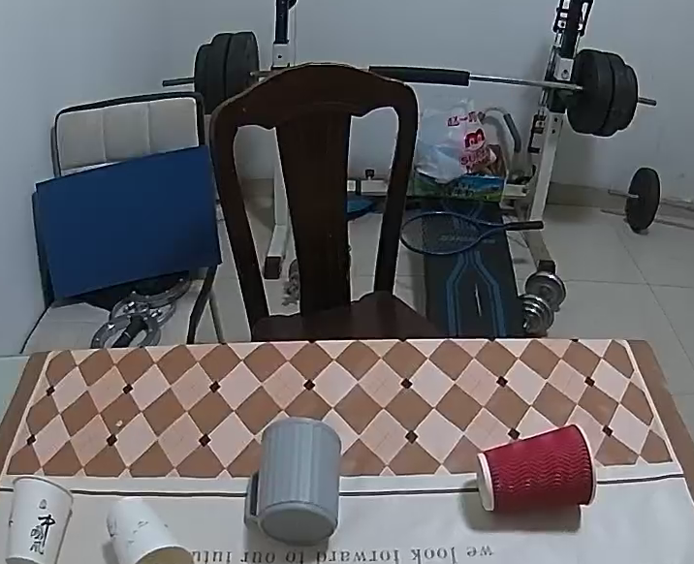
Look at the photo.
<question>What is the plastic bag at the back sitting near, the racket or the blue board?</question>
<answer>The plastic bag is near the racket, just behind it.</answer>
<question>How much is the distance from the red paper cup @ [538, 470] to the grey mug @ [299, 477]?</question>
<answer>approximately 0.24 meters</answer>
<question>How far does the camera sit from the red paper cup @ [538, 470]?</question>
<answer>approximately 0.55 meters</answer>
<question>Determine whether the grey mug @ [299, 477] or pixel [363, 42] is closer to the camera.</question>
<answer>the grey mug @ [299, 477]</answer>
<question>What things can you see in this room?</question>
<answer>I can see a table with a patterned cover, a grey mug, a red cup, two white paper cups, a wooden chair, a padded chair with a blue board, a barbell on a rack, a racket, dumbbells and a plastic bag.</answer>
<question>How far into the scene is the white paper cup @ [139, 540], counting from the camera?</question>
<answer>approximately 0.51 meters</answer>
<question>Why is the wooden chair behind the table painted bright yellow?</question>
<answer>The wooden chair isn't yellow; it is dark brown.</answer>
